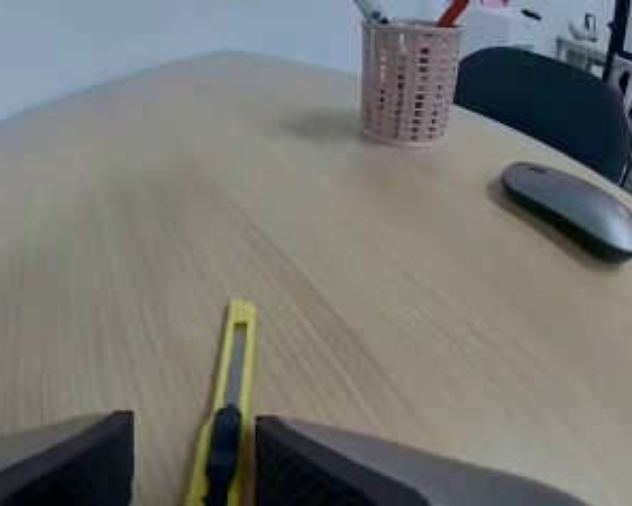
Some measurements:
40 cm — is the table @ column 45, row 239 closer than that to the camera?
Yes.
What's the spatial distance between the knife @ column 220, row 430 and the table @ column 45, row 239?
Roughly 18.7 cm.
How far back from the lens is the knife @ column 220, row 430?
Roughly 10.6 cm.
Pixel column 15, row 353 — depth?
Roughly 10.6 cm.
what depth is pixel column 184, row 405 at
Roughly 10.8 cm.
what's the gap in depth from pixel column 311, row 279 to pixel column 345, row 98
Roughly 22.3 cm.
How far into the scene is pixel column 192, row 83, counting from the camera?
Roughly 48.6 cm.
